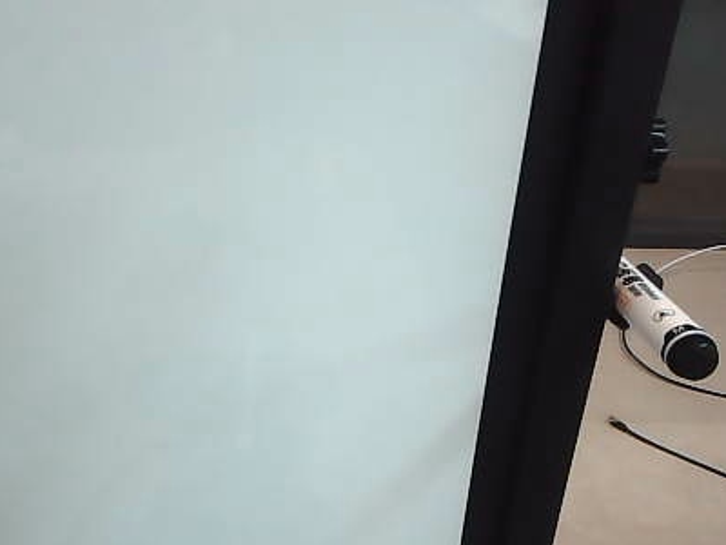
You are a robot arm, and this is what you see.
<question>Can I get the width of the pen at x=667, y=322?</question>
<answer>Roughly 1.4 centimeters</answer>
